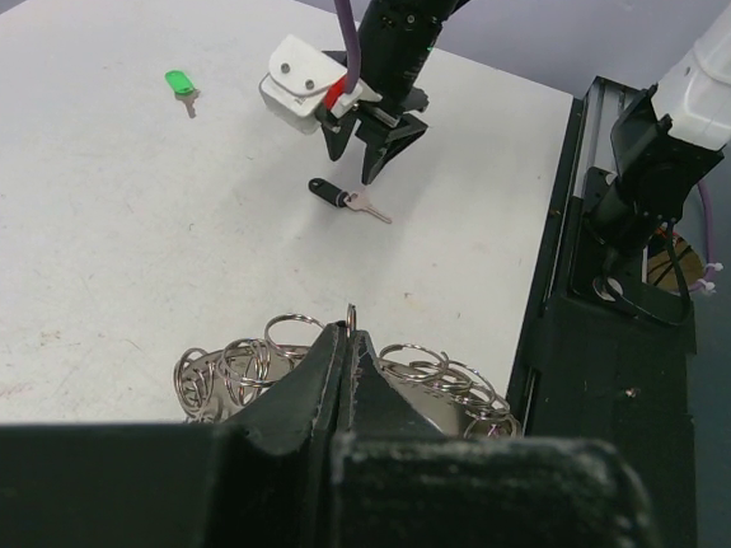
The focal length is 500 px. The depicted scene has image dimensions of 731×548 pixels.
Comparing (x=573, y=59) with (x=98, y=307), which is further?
(x=573, y=59)

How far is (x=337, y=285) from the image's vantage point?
448 mm

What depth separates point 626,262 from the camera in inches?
19.80

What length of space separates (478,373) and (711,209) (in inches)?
15.35

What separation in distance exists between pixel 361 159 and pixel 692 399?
39.0 cm

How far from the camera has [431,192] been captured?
534 mm

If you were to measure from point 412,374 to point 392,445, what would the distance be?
0.38m

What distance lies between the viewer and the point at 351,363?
11.2 cm

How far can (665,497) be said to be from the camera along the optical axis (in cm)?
37.3

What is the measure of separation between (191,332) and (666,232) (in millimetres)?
455

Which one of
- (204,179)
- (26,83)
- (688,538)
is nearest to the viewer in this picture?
(688,538)

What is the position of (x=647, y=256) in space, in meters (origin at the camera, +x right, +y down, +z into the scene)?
(0.296, -0.019, 0.521)

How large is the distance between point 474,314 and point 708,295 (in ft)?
0.84

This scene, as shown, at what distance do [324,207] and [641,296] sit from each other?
321 mm

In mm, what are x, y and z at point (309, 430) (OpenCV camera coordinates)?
(-8, 24, 75)

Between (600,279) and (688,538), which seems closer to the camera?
(688,538)

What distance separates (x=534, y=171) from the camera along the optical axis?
58.1 cm

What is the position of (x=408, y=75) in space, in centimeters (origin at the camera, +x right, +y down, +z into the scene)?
(3.2, -14.7, 37.2)

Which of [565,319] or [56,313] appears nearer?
[56,313]

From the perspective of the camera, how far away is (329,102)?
315mm

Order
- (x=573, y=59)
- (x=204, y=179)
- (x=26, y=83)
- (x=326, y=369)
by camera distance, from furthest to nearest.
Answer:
(x=573, y=59), (x=26, y=83), (x=204, y=179), (x=326, y=369)

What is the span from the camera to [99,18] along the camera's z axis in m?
0.64

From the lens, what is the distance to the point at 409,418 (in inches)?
3.22
